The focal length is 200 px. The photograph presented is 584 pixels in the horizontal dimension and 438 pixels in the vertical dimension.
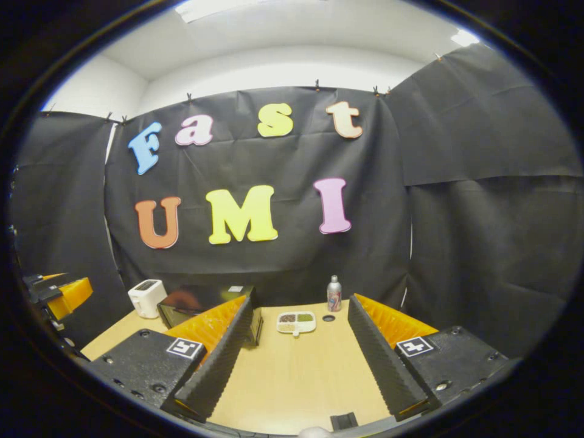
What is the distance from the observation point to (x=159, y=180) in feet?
2.76

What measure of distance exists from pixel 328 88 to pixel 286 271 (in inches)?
53.63

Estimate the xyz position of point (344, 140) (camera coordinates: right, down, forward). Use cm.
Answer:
(30.1, -51.8, 100.5)

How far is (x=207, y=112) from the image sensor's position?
0.97 m

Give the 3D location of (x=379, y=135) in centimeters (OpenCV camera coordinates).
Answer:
(53.6, -58.9, 100.0)

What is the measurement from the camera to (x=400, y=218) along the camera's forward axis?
96.0cm

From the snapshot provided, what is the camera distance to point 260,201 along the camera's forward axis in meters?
0.96

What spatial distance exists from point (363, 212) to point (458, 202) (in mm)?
506

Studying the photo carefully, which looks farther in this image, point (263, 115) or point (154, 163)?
point (263, 115)

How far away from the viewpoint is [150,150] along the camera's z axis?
2.704 ft

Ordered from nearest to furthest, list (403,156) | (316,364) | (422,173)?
(316,364) < (422,173) < (403,156)

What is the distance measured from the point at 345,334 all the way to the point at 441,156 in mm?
956

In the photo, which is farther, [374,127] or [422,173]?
[374,127]

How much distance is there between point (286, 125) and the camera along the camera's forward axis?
1009mm

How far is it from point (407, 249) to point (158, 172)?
58.18 inches

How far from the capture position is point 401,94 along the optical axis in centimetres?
83.9

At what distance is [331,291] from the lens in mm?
758

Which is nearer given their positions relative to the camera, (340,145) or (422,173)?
(422,173)

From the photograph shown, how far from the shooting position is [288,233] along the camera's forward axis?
0.96 meters

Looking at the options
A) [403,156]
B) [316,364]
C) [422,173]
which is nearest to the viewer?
[316,364]

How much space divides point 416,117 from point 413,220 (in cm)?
68.1

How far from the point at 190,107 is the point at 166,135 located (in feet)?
0.91

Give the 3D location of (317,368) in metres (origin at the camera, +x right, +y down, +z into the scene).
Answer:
(0.071, 0.500, 0.400)
